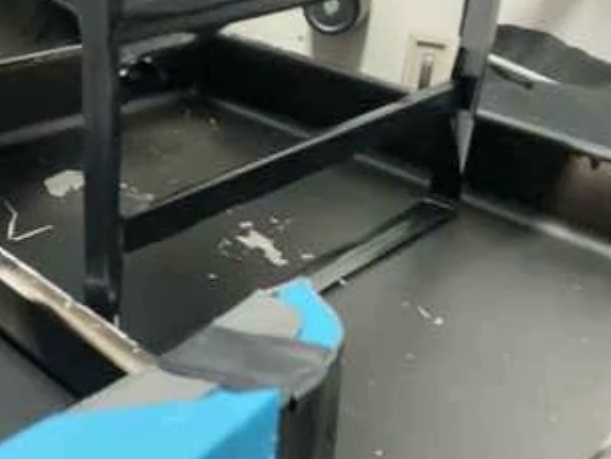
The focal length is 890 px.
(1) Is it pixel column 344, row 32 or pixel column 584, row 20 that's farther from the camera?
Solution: Pixel column 584, row 20.
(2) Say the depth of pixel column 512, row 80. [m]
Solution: 0.698 metres.
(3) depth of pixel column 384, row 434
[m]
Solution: 0.316 metres.
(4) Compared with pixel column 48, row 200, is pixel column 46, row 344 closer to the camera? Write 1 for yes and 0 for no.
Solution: 1
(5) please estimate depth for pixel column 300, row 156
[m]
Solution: 0.348 metres.
